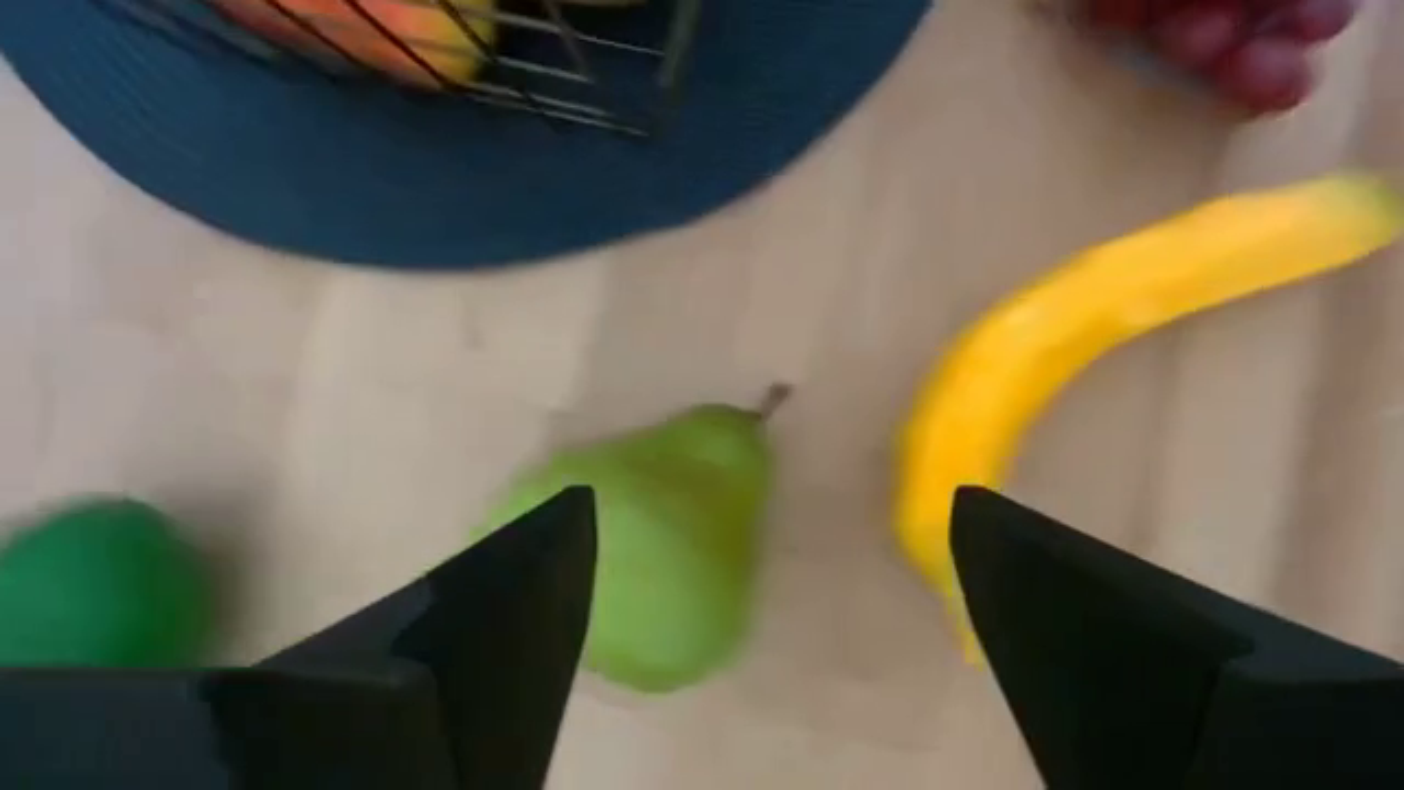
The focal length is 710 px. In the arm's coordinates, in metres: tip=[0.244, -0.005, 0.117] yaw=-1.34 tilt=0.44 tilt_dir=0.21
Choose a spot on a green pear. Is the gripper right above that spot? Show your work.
Green pear: pixel (652, 538)
Spot straight below the gripper: (743, 500)
Offset right in the picture ≈ -0.024 m
Offset up in the picture ≈ -0.009 m
Picture right, in the arm's axes = (cos(yaw), sin(yaw)) = (cos(-1.34), sin(-1.34)) = (0.229, -0.973)
Picture up, in the arm's axes = (-sin(yaw), cos(yaw)) = (0.973, 0.229)
Move = offset right * picture right + offset up * picture up = -0.024 * (0.229, -0.973) + (-0.009) * (0.973, 0.229) = (-0.014, 0.021) m
Target = tip + move = (0.244, -0.005) + (-0.014, 0.021) = (0.230, 0.016) m
Length of the move = sqrt((-0.014)^2 + 0.021^2) = 0.025 m
Lined up (within 0.02 m)? 0.025 >= 0.02, so no
